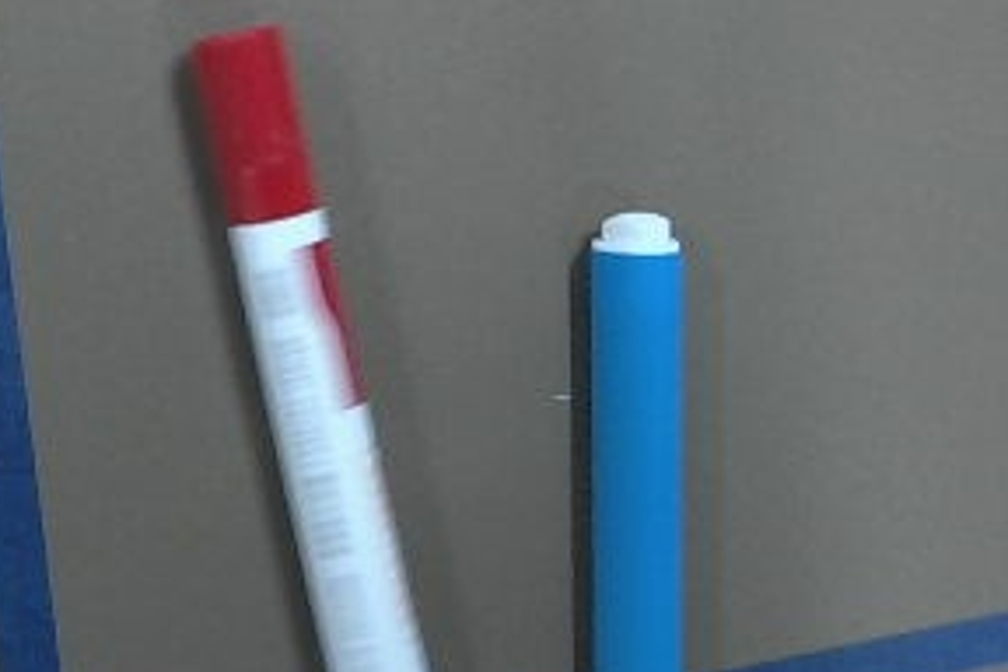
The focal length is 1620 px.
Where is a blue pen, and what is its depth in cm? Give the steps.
Location: (638, 257)
Edges: (594, 577), (685, 577)
Size in the image = 685 − 594 = 91 px
Actual size ≈ 1.6 cm
Depth = focal length × actual size ÷ size in the image = 1620 × 1.6 ÷ 91 = 28.5 cm
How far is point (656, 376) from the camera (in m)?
0.278
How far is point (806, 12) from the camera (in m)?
0.298
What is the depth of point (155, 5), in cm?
26.8
